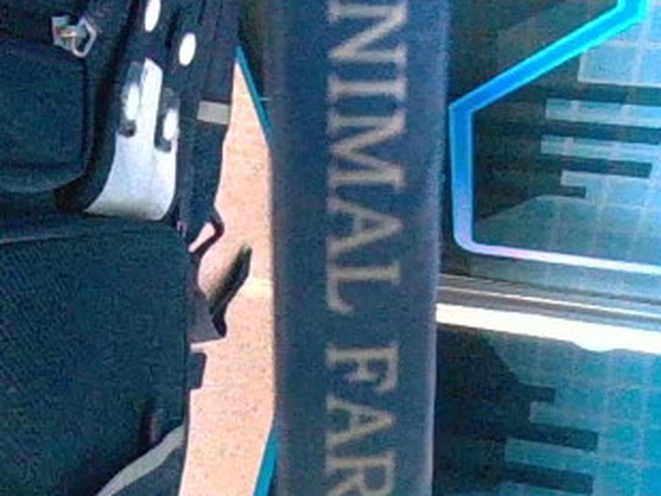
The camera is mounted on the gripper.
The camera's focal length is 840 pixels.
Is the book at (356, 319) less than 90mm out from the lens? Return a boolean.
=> true
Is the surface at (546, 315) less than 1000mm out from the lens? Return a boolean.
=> true
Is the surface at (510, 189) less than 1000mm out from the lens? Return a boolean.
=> true
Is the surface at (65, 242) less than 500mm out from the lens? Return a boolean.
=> true
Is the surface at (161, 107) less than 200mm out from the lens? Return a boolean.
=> false
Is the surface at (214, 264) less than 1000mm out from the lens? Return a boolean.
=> true
